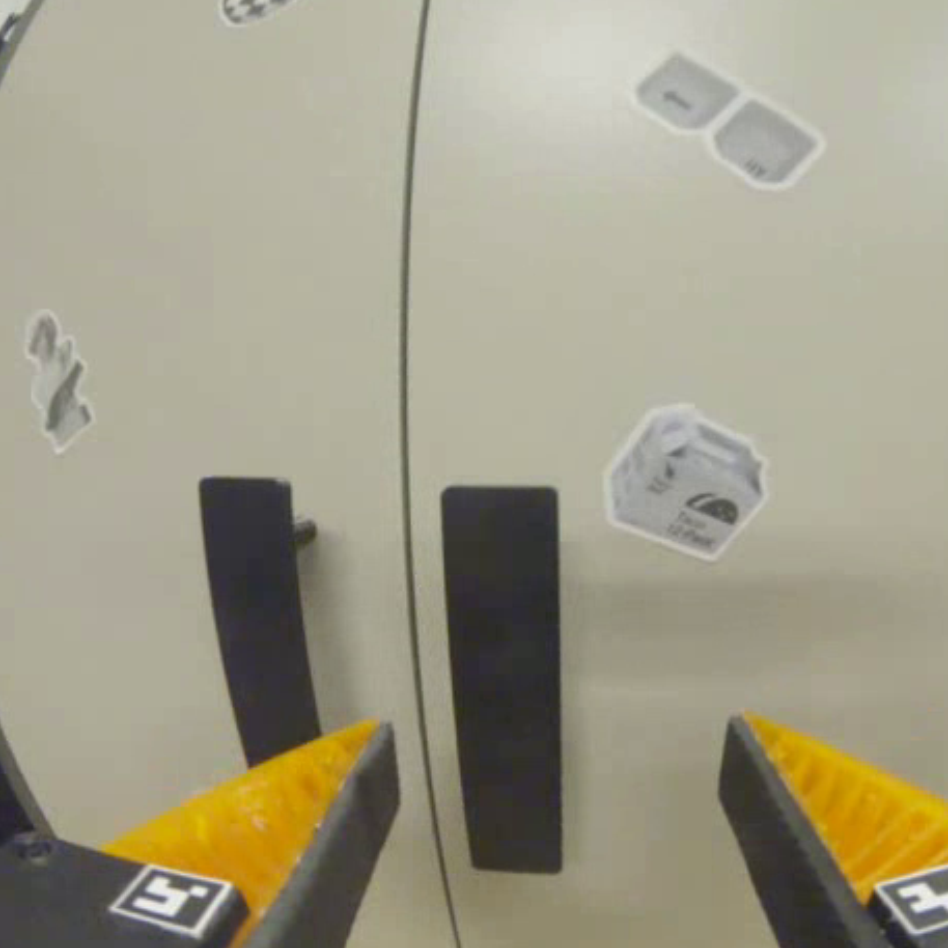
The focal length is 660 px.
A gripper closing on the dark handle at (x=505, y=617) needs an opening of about 31 millimetres.
